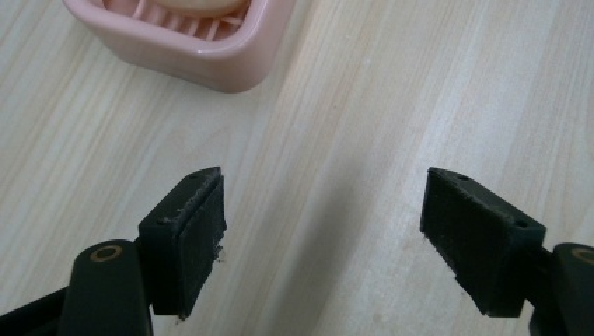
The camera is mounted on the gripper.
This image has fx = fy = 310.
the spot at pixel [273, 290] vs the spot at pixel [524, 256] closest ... The spot at pixel [524, 256]
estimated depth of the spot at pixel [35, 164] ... 5.7 inches
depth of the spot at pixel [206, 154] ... 5.7 inches
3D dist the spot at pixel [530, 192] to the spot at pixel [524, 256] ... 3.9 inches
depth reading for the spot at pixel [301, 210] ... 5.6 inches
